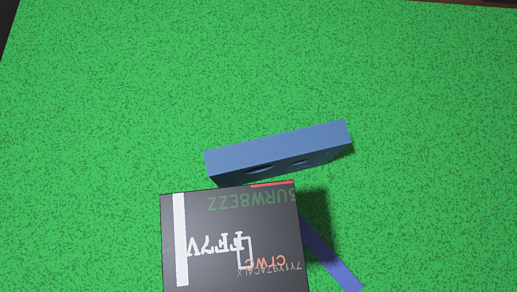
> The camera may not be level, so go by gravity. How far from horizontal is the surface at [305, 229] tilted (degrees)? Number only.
0
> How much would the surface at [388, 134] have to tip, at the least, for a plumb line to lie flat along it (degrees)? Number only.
90
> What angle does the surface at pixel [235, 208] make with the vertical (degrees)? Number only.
90
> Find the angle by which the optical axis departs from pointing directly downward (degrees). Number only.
14
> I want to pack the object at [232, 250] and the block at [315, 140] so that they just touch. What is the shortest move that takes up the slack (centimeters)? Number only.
2.8
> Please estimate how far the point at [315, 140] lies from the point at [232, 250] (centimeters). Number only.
18.0
